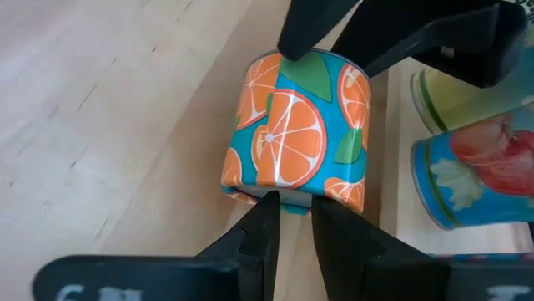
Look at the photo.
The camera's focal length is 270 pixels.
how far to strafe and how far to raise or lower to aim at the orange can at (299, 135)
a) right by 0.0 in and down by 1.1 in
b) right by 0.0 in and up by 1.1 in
b
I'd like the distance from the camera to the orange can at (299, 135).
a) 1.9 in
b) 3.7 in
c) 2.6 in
b
